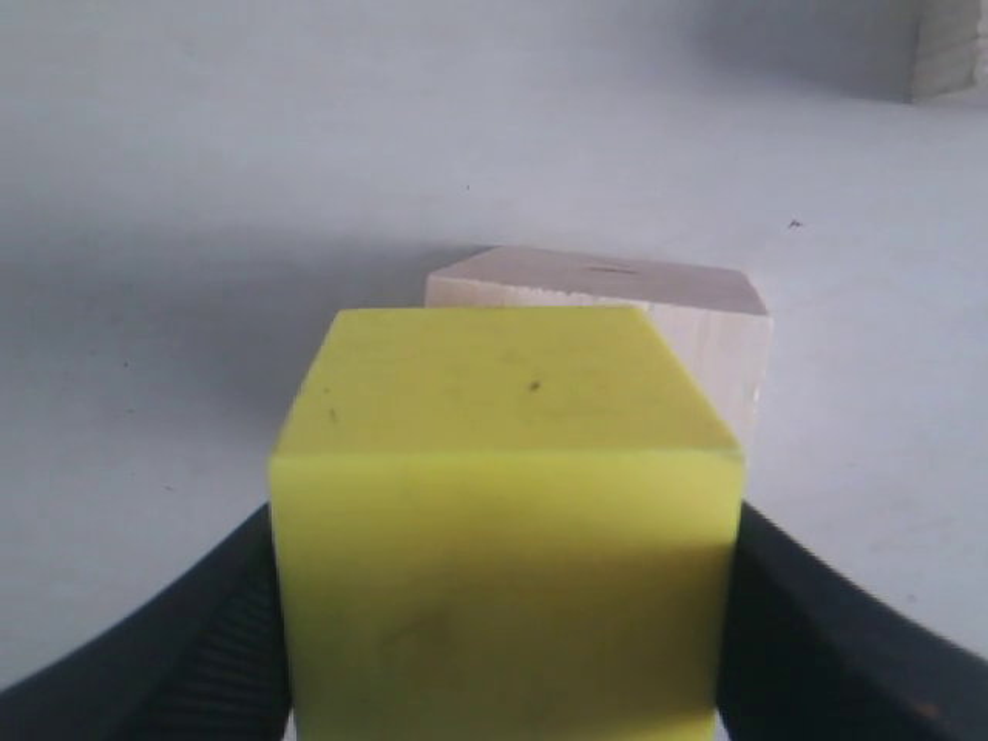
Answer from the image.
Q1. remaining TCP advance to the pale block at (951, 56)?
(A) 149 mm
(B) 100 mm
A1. (B)

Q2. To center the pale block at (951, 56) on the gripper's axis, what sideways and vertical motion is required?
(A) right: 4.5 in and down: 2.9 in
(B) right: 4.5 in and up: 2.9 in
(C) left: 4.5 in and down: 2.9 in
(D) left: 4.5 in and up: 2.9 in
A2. (B)

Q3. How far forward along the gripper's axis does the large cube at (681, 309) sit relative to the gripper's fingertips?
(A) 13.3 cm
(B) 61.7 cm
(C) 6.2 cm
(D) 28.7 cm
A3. (C)

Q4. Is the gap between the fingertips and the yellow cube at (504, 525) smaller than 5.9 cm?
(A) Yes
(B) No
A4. (A)

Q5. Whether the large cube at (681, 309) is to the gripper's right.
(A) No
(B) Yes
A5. (B)

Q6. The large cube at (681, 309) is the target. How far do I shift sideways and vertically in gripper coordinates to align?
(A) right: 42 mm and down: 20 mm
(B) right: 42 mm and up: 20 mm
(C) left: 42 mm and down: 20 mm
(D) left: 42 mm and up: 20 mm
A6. (B)

